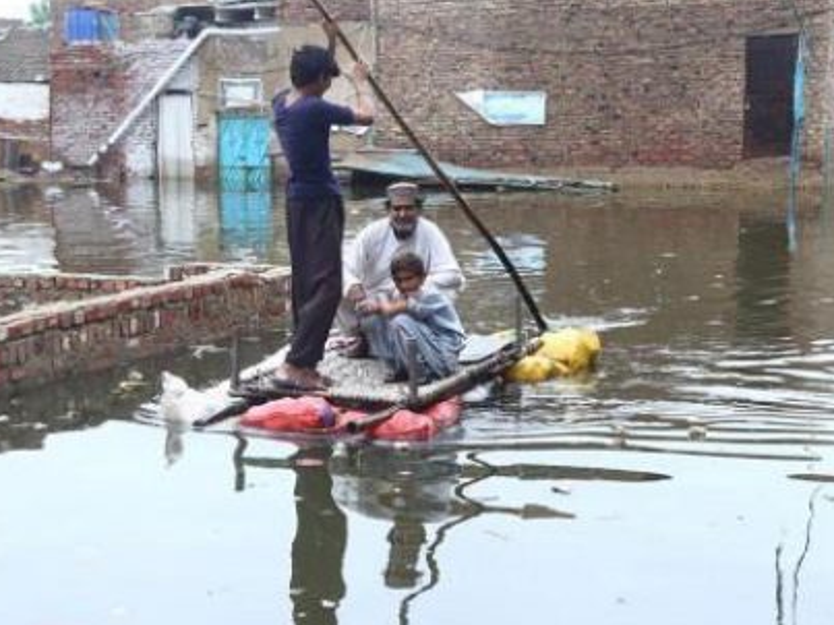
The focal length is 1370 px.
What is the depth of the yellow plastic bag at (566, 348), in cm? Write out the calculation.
Endpoints: (537, 351), (602, 351)
True span ≈ 38.3 cm
Span in the image = 602 - 537 = 65 px
Depth = focal length * true span / span in the image = 1370 * 38.3 / 65 = 807.2 cm
